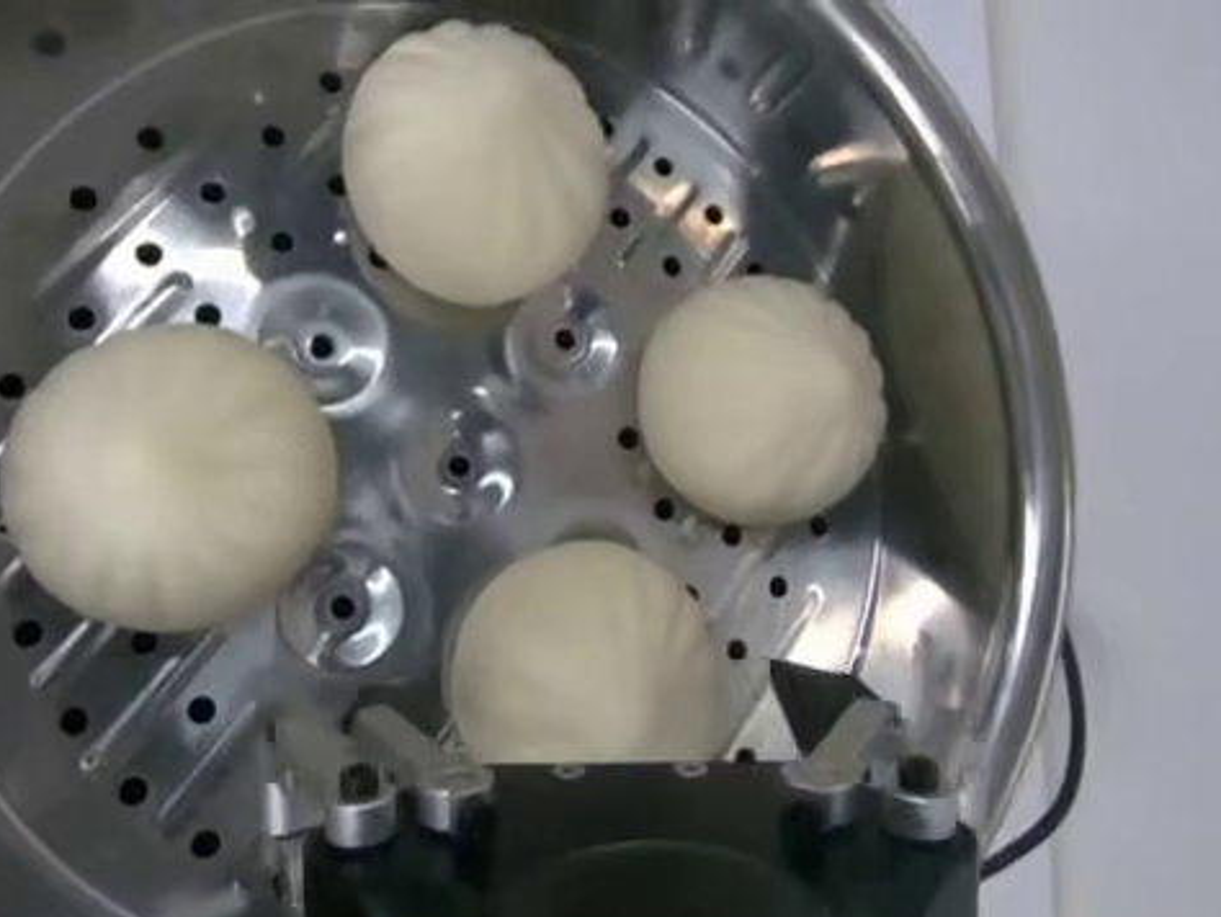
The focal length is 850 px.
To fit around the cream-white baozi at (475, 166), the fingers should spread 7.3 cm.
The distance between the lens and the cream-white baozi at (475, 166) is 21.9 cm.
